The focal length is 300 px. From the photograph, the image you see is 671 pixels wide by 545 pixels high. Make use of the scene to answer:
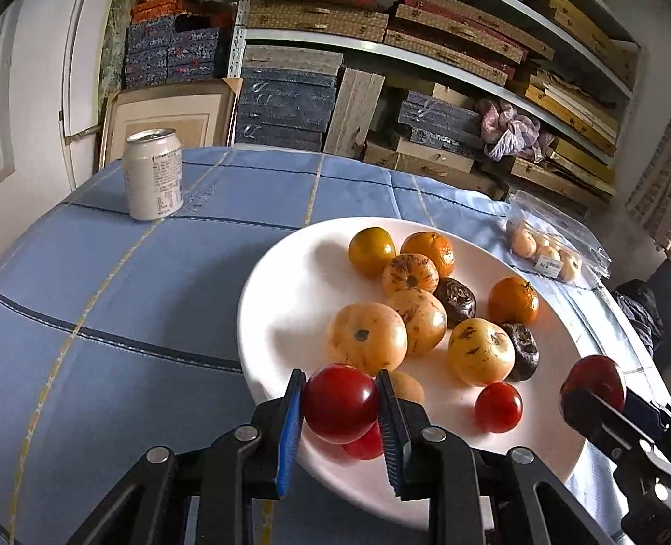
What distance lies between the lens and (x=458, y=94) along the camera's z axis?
41.56 inches

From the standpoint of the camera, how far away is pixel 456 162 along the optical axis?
45.45 inches

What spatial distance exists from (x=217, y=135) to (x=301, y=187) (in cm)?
87.6

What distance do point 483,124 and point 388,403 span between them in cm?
129.2

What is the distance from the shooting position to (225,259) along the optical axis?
23.9 centimetres

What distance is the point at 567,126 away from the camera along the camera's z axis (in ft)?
3.107

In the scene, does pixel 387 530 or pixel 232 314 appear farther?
pixel 232 314

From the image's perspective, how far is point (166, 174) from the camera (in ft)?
0.814

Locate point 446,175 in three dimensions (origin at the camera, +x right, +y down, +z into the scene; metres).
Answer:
(0.476, -0.433, 1.186)

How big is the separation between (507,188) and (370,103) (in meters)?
0.701

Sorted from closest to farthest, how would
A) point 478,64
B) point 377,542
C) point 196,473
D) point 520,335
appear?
point 196,473 → point 377,542 → point 520,335 → point 478,64

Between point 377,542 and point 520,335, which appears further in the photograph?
point 520,335

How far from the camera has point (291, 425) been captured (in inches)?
3.43

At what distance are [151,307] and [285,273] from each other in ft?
0.335

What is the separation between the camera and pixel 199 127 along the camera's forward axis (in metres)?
0.977

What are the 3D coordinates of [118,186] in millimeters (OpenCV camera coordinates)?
(-292, -124, 312)

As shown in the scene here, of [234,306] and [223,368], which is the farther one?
[234,306]

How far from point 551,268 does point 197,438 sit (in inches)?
17.14

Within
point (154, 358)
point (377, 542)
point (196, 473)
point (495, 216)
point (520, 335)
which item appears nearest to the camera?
point (196, 473)

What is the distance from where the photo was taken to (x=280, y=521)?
3.93 inches

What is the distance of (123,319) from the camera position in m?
0.170

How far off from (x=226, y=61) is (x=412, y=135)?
33.20 inches

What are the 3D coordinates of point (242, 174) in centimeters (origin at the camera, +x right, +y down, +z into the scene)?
(-13.0, -14.0, 38.7)
